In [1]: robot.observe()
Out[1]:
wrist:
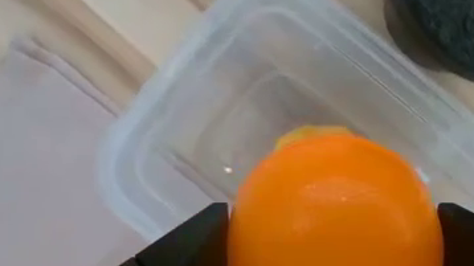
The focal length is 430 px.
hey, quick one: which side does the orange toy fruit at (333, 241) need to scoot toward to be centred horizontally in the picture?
left
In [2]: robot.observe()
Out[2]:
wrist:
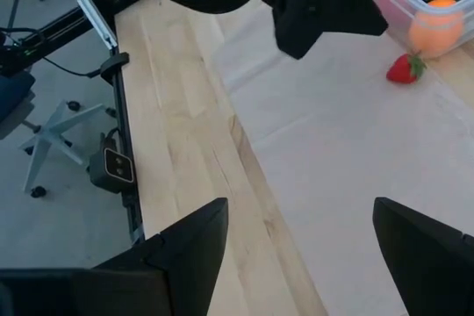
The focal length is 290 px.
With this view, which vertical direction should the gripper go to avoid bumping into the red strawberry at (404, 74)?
down
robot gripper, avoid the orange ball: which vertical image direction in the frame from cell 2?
down
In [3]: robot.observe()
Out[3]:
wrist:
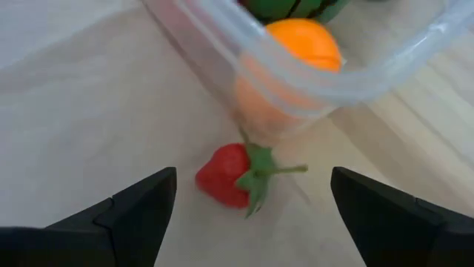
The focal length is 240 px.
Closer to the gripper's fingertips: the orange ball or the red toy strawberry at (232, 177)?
the red toy strawberry
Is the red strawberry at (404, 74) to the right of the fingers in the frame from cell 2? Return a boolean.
true
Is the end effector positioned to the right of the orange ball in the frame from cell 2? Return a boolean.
false
